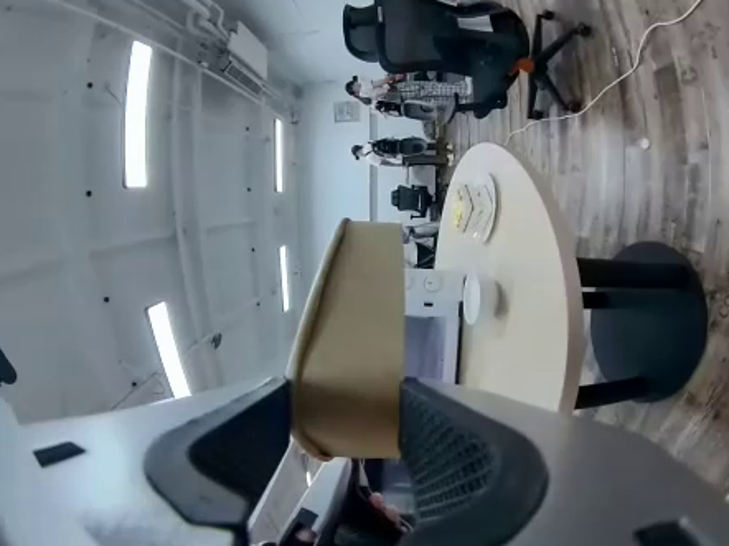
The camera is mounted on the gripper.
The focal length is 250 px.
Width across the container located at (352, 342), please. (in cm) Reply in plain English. About 4.5 cm.
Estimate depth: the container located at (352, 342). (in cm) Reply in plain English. Approximately 10.1 cm.
